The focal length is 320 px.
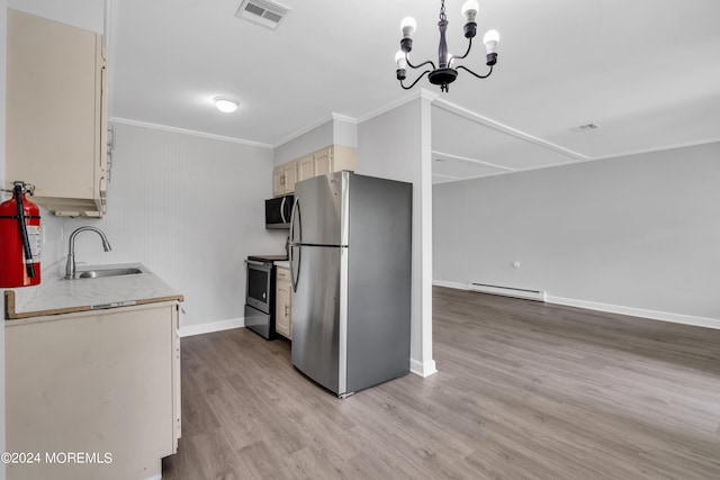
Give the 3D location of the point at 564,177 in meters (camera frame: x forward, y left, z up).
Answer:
(5.78, -3.74, 1.15)

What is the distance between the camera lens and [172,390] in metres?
1.68

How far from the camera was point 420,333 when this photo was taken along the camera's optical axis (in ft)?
9.41

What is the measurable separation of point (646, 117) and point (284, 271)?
177 inches

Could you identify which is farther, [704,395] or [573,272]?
[573,272]

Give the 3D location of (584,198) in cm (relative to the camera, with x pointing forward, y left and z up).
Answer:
(553, -393, 73)

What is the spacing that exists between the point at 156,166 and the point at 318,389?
126 inches

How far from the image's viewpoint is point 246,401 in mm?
2408

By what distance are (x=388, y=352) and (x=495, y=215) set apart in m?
5.09

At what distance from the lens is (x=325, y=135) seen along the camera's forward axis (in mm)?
3609

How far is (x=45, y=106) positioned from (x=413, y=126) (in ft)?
8.10

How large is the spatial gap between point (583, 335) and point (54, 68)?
5403mm

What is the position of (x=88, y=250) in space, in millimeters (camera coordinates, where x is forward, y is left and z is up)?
(3391, 2916, -109)

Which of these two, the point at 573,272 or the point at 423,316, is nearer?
the point at 423,316

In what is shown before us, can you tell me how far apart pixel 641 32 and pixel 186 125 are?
429 cm

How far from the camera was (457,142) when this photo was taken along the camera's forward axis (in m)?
4.49

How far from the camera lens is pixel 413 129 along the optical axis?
2.92m

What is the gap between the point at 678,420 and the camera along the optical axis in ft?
7.30

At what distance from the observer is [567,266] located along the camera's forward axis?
5695mm

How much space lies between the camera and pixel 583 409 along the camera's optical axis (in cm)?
236

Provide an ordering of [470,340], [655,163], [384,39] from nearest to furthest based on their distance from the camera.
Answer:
1. [384,39]
2. [470,340]
3. [655,163]

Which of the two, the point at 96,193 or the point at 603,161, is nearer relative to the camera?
the point at 96,193

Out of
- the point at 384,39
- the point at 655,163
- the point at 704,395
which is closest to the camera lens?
the point at 384,39
